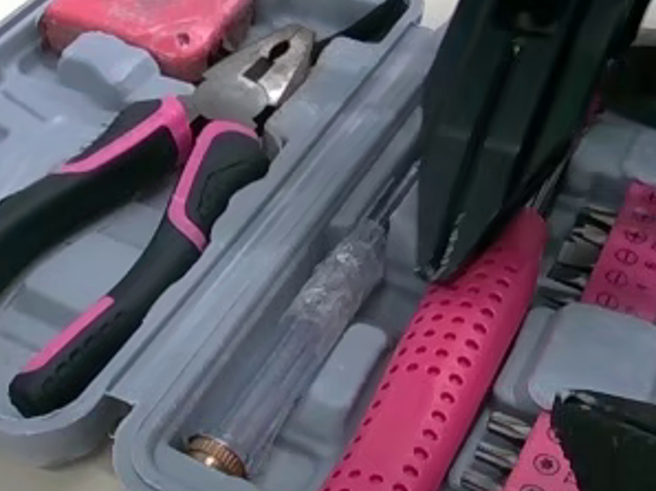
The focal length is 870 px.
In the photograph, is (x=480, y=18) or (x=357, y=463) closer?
(x=357, y=463)

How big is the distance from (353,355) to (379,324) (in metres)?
0.017

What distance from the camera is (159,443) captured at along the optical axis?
0.170 metres

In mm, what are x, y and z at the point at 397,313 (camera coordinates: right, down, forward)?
(16, 17, 212)

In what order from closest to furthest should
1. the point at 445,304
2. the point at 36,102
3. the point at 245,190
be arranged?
the point at 445,304 < the point at 245,190 < the point at 36,102

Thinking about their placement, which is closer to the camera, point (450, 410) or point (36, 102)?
point (450, 410)

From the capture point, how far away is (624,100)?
0.857ft

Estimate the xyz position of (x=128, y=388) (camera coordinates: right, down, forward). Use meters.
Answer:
(-0.042, 0.030, 0.178)

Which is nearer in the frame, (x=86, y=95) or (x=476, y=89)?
(x=476, y=89)

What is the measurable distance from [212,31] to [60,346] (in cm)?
13.6

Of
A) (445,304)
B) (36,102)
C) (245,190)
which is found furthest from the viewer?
(36,102)

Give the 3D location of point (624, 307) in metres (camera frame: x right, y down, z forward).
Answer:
(0.065, 0.014, 0.203)

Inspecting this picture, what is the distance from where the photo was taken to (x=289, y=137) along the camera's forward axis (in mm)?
247

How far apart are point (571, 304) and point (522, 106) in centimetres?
4.4

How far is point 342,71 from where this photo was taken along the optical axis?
27.0 cm

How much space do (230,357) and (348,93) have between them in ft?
0.331

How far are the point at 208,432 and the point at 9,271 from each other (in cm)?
7.6

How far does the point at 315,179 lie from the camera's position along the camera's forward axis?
22.7 centimetres

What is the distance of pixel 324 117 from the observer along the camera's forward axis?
0.817 feet

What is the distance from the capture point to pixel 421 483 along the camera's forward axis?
0.540ft

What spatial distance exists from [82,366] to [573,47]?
12.6 centimetres

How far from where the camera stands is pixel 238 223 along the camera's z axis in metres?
0.217

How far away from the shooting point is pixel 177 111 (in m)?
0.249
